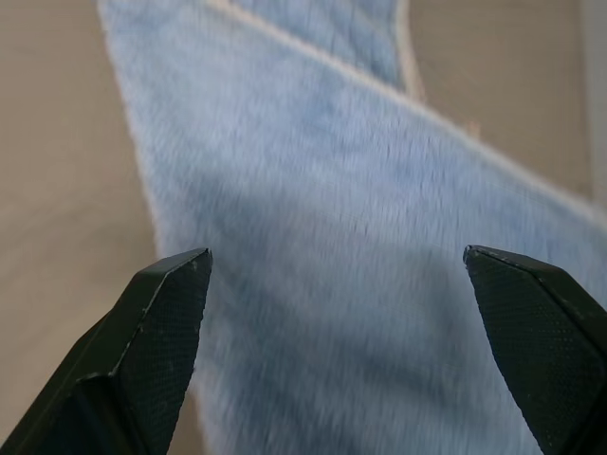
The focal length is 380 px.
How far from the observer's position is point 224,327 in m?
0.114

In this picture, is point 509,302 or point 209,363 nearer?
point 509,302

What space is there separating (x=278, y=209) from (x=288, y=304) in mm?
36

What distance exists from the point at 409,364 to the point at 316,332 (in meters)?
0.029

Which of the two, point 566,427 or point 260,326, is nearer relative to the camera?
point 566,427

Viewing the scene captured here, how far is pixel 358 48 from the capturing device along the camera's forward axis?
20.5cm

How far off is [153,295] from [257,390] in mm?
52

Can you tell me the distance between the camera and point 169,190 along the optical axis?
0.141 m

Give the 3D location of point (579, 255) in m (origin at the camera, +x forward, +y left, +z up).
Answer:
(0.131, -0.098, -0.010)

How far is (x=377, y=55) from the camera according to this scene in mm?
204

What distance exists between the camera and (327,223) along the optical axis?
0.134 metres

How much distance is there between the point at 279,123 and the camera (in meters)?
0.159

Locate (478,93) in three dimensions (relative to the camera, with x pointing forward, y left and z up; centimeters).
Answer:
(19.1, -9.0, 7.0)

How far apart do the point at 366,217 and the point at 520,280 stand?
6.3 cm

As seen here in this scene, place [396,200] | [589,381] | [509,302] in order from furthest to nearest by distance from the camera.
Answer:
1. [396,200]
2. [509,302]
3. [589,381]

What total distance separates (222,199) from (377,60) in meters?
0.124

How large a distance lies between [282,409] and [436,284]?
0.062 m

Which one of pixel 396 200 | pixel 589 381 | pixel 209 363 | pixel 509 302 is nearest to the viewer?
pixel 589 381

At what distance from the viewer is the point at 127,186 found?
0.484ft

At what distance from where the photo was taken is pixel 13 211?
146 mm

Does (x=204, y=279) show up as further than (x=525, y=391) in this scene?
Yes

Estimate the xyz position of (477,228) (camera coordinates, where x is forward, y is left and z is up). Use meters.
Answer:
(0.135, -0.063, 0.000)

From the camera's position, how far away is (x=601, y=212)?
0.469 feet
